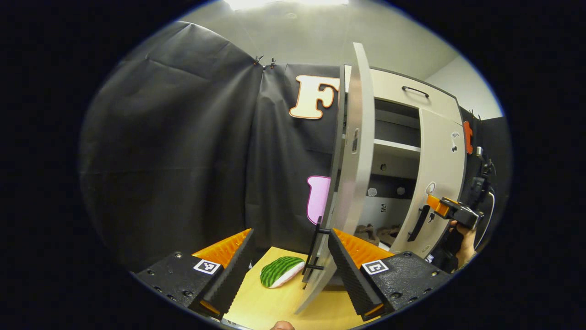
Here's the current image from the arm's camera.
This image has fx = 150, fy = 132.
<question>Quick one: depth of the shoe cabinet at [398, 89]?
Options: 0.316 m | 0.536 m | 1.550 m | 0.912 m</question>
<answer>0.316 m</answer>
<question>Quick one: depth of the point at [243, 99]?
Options: 0.335 m | 0.603 m</question>
<answer>0.603 m</answer>
<question>Quick one: depth of the point at [324, 63]?
Options: 0.216 m | 0.695 m | 0.388 m</question>
<answer>0.695 m</answer>
<question>Quick one: depth of the point at [399, 215]?
Options: 0.102 m | 0.558 m | 0.317 m | 0.180 m</question>
<answer>0.558 m</answer>
<question>Quick one: depth of the point at [365, 123]?
Options: 0.279 m | 0.138 m | 0.566 m | 1.147 m</question>
<answer>0.138 m</answer>
